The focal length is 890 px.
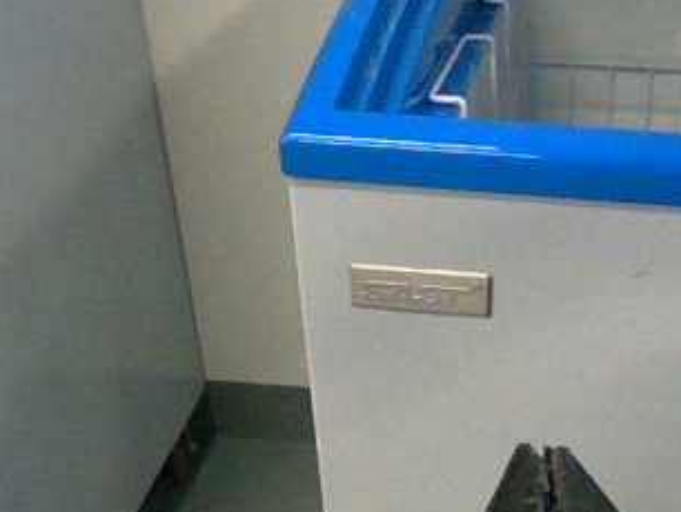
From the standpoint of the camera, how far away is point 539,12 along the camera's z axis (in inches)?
34.14

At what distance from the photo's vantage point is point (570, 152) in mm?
382

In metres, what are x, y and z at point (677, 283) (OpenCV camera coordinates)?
(0.156, 0.013, 0.395)

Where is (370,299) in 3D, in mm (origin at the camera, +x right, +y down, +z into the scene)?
(16, 22, 445)

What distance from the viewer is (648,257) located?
0.392 metres

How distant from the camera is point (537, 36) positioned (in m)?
0.881

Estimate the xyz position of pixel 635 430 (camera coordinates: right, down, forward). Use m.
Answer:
(0.152, 0.090, 0.441)

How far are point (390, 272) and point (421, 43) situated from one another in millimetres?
169

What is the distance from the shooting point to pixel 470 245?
41.5cm

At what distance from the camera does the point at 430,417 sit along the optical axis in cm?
47.3

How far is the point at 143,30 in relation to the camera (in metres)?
1.012

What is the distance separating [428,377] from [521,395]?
0.162 ft

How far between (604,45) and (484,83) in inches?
12.04

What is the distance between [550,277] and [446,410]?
10.1cm

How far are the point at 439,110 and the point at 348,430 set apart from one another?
0.621 feet

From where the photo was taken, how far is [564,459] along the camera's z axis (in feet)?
0.298

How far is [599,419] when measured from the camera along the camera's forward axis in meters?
0.444
